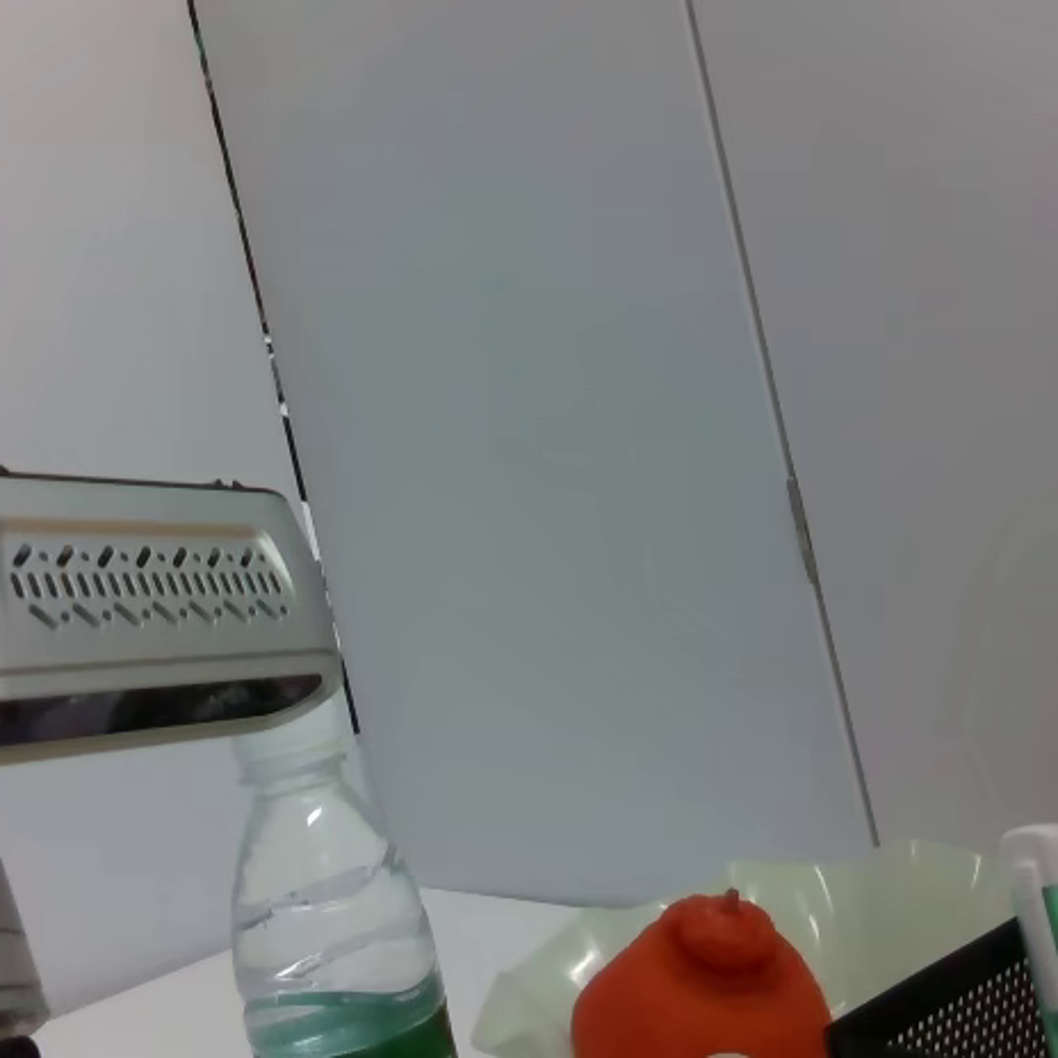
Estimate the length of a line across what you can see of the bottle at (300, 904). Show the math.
True size ≈ 5.5 cm
Edge pixels: (232, 919), (413, 882)
Apparent size = sqrt((413 - 232)^2 + (919 - 882)^2) = 185 px
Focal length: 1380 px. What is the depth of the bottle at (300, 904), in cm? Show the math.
Depth = focal length * true size / apparent size = 1380 * 5.5 / 185 = 41.0 cm
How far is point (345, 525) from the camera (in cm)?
92.2
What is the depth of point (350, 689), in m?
0.95
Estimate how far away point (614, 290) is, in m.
0.69
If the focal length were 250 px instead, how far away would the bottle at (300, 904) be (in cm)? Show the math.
Depth = focal length * true size / apparent size = 250 * 5.5 / 185 = 7.4 cm
